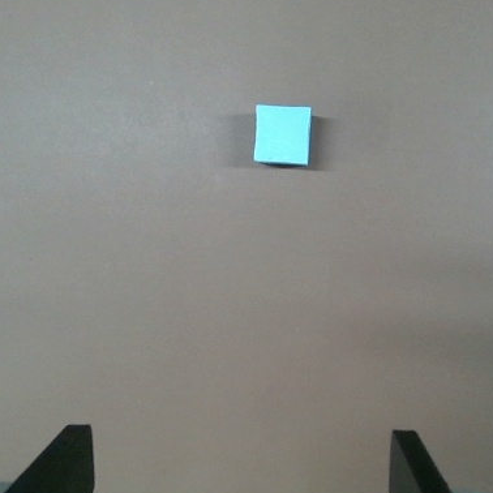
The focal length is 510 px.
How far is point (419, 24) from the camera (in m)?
0.565
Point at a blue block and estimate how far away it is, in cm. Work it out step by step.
Location: (283, 125)
Edges: (280, 163), (284, 105)
Span in pixels = √((284 − 280)² + (163 − 105)²) = 58 px
Real span ≈ 6.0 cm
Depth = focal length × real span ÷ span in pixels = 510 × 6.0 ÷ 58 = 52.8 cm
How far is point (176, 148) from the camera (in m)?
0.605
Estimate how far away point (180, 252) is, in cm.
62.3
